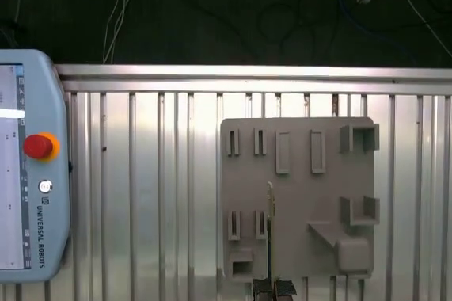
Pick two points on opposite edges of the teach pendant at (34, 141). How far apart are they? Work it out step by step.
True size ≈ 29.2 cm
Edges: (34, 50), (34, 281)
Size in pixels = 281 - 50 = 231 px
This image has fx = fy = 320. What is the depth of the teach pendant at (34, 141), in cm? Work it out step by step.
Depth = focal length * true size / size in pixels = 320 * 29.2 / 231 = 40.5 cm
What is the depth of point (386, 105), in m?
0.43
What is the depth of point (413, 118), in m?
0.44
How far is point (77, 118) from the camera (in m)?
0.42
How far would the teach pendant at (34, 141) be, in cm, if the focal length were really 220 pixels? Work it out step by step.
Depth = focal length * true size / size in pixels = 220 * 29.2 / 231 = 27.8 cm
